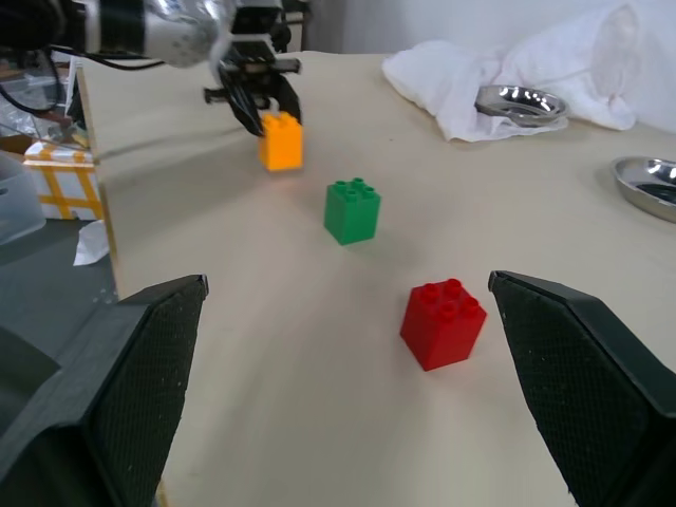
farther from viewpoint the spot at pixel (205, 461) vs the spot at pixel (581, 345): The spot at pixel (205, 461).
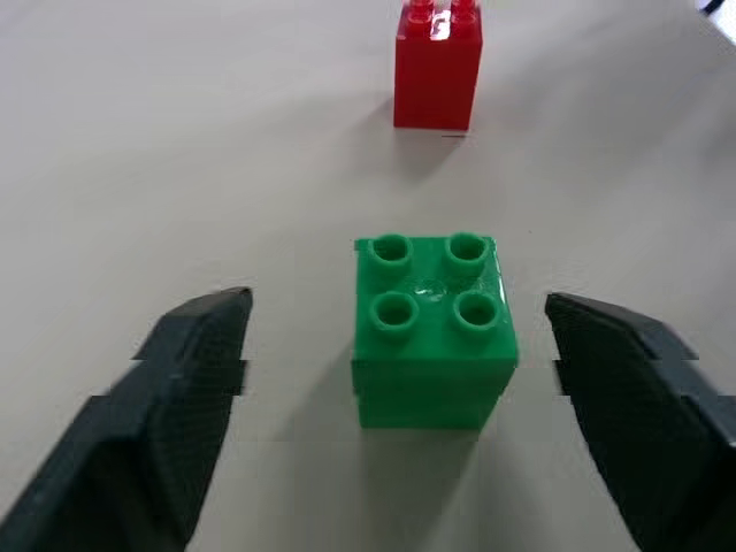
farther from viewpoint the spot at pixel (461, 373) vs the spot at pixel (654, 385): The spot at pixel (461, 373).
